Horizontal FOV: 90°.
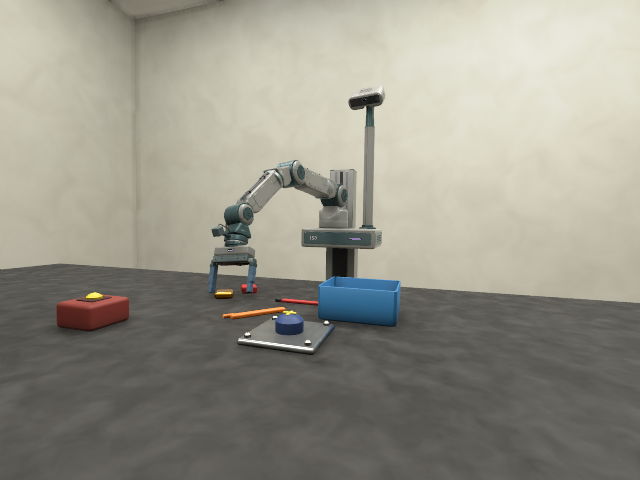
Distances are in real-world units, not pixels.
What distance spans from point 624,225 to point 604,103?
1.004m

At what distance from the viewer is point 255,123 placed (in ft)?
11.525

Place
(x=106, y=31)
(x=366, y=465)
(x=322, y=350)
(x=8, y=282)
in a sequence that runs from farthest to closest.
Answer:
(x=106, y=31) > (x=8, y=282) > (x=322, y=350) > (x=366, y=465)

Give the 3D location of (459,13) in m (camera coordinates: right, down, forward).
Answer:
(1.257, -2.042, 2.883)

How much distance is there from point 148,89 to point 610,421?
4765 mm

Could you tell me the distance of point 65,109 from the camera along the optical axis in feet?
10.496

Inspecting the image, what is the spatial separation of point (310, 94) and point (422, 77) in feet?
3.630

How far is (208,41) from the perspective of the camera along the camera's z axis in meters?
3.645

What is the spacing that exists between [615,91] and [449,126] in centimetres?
125.2

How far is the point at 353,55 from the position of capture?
317.4 cm

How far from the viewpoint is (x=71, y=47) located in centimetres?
323.7

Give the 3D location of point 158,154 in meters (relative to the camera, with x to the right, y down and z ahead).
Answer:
(-1.973, -1.045, 3.908)

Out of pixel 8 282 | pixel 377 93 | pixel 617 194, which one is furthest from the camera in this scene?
pixel 617 194

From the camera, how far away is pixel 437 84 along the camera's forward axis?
2959 mm

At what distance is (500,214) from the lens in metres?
2.849

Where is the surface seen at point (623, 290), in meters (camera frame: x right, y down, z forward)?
(2.476, 0.412, 2.610)

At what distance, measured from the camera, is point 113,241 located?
3745 millimetres

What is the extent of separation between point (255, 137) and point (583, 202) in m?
3.136

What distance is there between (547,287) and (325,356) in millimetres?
2999

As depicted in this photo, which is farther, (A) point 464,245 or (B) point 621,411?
(A) point 464,245

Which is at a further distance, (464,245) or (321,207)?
(321,207)

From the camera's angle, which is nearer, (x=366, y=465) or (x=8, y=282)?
(x=366, y=465)

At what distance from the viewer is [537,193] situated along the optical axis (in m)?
2.760
